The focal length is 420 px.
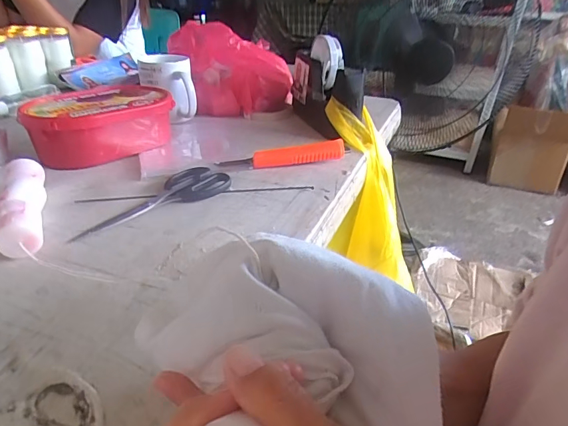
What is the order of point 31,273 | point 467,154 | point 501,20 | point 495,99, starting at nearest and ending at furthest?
point 31,273
point 501,20
point 495,99
point 467,154

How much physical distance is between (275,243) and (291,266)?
0.02 meters

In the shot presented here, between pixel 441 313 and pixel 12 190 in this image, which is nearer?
pixel 12 190

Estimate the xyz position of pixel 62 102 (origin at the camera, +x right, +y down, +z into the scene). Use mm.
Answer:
(-299, -149, 569)

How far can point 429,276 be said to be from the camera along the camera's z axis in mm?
1159

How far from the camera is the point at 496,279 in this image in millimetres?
1172

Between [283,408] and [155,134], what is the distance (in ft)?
1.63

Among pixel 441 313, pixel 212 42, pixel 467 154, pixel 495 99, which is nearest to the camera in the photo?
pixel 212 42

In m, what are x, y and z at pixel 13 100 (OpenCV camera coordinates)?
(-0.490, -0.204, 0.763)

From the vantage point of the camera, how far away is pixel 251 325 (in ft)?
0.67

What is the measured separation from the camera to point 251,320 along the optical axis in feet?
0.68

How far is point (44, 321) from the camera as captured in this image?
0.997ft

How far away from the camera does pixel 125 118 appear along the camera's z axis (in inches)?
20.77

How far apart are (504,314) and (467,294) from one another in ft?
0.32

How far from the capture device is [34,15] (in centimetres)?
126.6

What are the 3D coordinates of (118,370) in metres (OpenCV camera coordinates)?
(-0.106, 0.101, 0.270)

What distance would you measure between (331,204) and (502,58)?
2029mm

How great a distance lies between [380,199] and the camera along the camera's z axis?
62.3 cm

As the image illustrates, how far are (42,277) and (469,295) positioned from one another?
1.05 meters

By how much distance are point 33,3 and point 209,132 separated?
944mm

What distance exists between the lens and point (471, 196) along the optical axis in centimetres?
211.8
